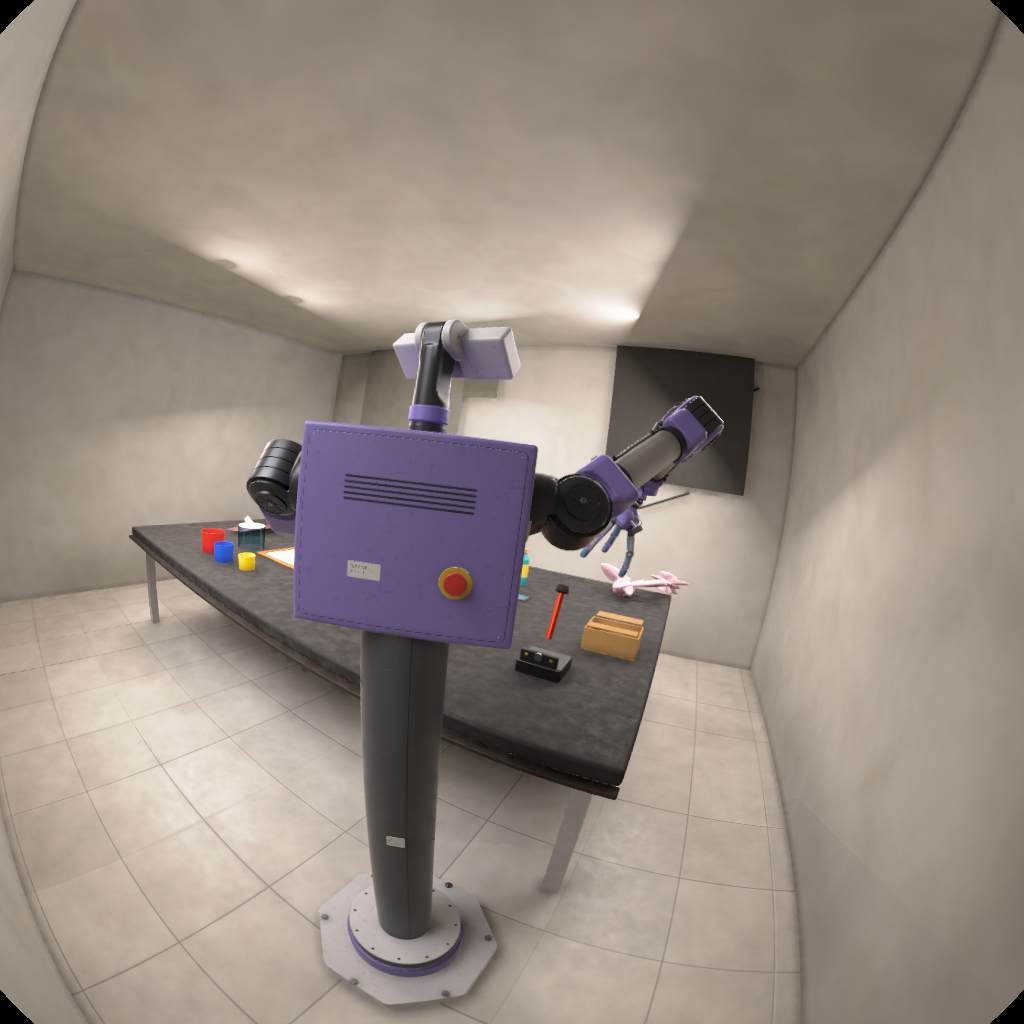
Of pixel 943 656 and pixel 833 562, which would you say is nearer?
pixel 943 656

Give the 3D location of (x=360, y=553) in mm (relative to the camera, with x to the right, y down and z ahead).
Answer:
(-216, 59, 573)

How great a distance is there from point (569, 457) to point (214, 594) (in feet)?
9.661

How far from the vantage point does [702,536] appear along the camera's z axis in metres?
3.234

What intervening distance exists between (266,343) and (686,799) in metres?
5.167

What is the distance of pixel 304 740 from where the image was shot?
1.659 metres

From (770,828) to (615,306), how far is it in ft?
10.325

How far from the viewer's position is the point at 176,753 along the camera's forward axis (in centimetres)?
123.9

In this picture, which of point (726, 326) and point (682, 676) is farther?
point (682, 676)

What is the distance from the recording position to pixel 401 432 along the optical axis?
561 mm

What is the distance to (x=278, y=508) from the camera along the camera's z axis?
2.118 ft

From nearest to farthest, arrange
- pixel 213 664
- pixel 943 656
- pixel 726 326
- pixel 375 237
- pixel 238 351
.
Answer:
1. pixel 943 656
2. pixel 375 237
3. pixel 213 664
4. pixel 726 326
5. pixel 238 351

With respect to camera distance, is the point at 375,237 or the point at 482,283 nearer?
the point at 375,237

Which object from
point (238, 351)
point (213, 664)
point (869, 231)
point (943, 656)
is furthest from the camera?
point (238, 351)

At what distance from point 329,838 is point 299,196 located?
275.3 cm

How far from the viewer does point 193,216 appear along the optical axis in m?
1.421

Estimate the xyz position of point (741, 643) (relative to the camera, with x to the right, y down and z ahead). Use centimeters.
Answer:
(194.6, 111.5, 310.1)

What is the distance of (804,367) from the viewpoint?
2612mm

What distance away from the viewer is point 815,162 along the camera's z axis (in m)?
0.808

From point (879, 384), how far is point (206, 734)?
3.469m

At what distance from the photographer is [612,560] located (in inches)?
139.92

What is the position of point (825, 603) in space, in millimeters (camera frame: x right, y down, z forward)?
(1621, 473, 1730)

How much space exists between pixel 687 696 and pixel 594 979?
7.186 ft
